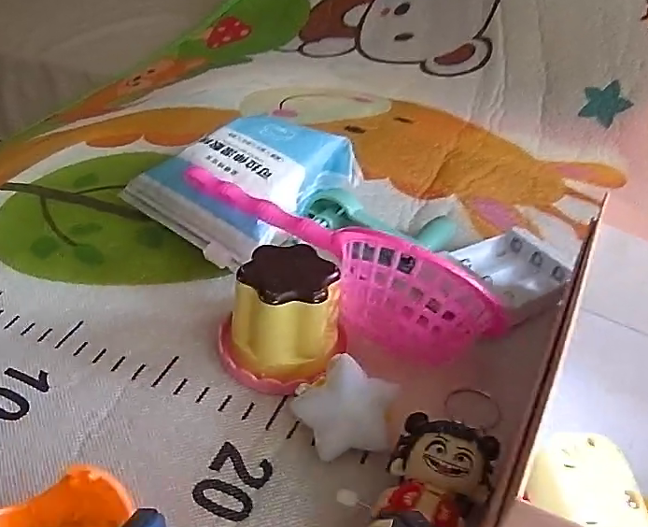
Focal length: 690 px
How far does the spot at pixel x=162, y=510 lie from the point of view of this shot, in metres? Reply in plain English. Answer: The spot at pixel x=162, y=510 has a depth from the camera of 0.228 metres.
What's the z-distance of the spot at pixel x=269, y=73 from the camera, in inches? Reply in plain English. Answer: The z-distance from the camera to the spot at pixel x=269, y=73 is 26.0 inches.
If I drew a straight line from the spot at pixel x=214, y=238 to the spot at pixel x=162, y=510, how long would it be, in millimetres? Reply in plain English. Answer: The actual distance between the spot at pixel x=214, y=238 and the spot at pixel x=162, y=510 is close to 142 millimetres.
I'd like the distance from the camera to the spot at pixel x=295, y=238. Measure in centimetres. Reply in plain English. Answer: The estimated depth of the spot at pixel x=295, y=238 from the camera is 31.9 centimetres.
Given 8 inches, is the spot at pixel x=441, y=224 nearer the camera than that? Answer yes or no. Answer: no
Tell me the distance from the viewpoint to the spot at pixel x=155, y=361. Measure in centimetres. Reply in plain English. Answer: The spot at pixel x=155, y=361 sits 28.9 centimetres from the camera.
